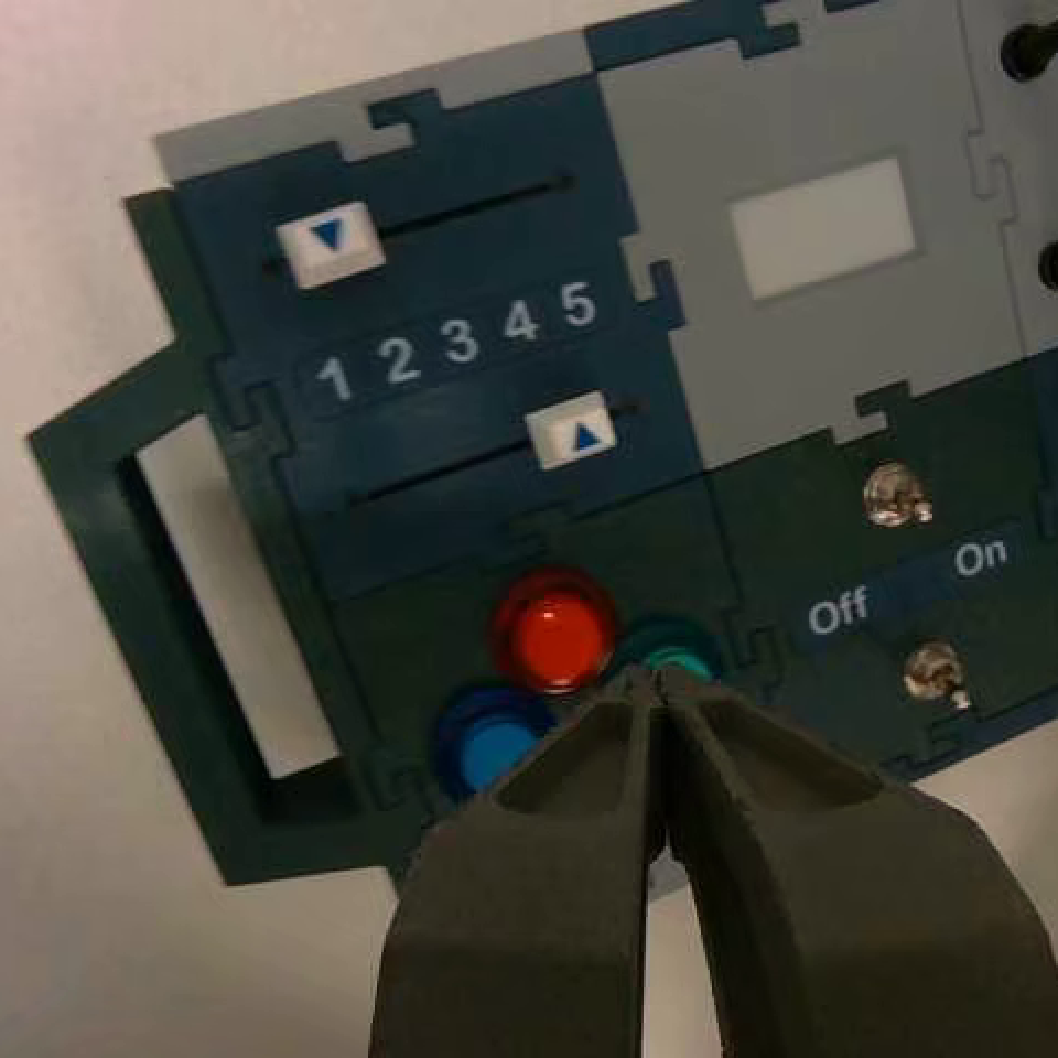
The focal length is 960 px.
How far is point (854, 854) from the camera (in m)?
0.081
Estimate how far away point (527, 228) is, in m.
0.226
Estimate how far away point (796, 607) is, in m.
0.260
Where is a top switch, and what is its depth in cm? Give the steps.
Position in the image: (327, 241)
Edges: (288, 260), (376, 231)
Apparent size = √((376 - 288)² + (260 - 231)²) = 93 px
True size ≈ 2.0 cm
Depth = focal length × true size / apparent size = 960 × 2.0 / 93 = 20.6 cm
